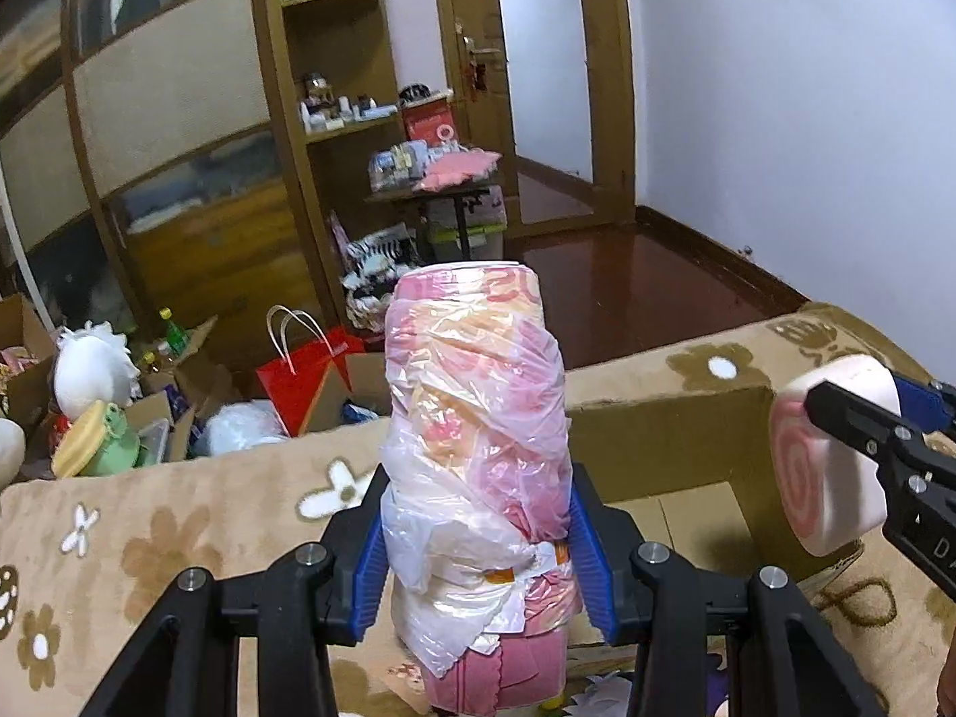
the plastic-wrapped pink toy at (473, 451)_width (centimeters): 4.7
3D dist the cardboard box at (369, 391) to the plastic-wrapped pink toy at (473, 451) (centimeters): 78.1
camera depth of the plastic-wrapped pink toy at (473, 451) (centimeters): 10.0
